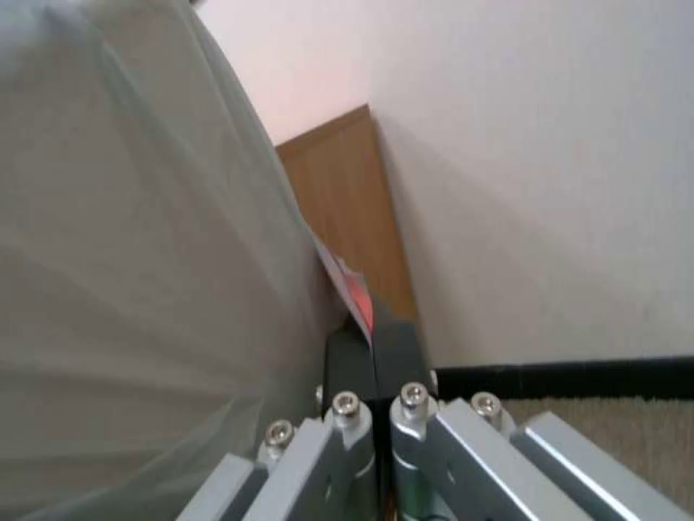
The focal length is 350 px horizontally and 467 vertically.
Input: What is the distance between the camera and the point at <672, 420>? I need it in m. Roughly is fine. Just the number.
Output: 0.47
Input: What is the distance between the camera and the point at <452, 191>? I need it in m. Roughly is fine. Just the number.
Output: 0.55
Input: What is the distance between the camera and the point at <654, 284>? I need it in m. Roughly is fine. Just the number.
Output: 0.48
